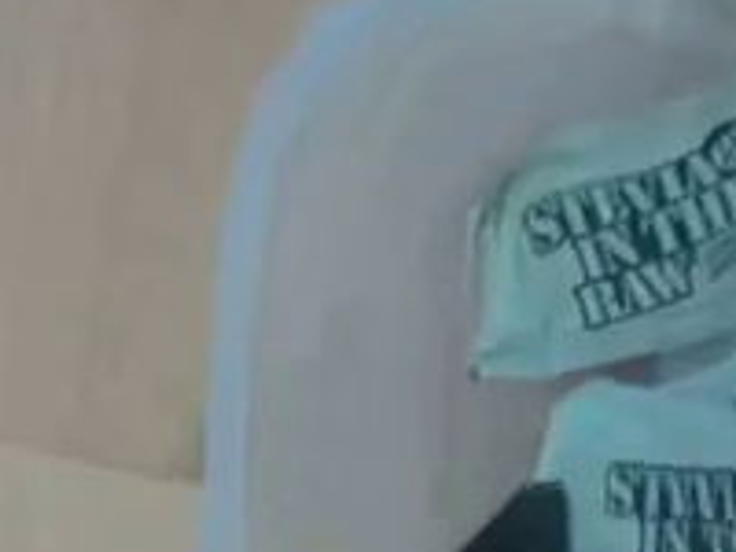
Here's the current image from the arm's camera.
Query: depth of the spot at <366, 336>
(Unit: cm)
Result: About 16.3 cm
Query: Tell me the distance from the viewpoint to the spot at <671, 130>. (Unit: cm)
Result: About 14.2 cm
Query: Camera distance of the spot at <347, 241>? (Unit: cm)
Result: About 16.3 cm
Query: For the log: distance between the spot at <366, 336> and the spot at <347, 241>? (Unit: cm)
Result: About 1.3 cm
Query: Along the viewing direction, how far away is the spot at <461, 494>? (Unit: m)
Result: About 0.159 m
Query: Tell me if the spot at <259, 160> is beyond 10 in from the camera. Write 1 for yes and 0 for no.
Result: 0
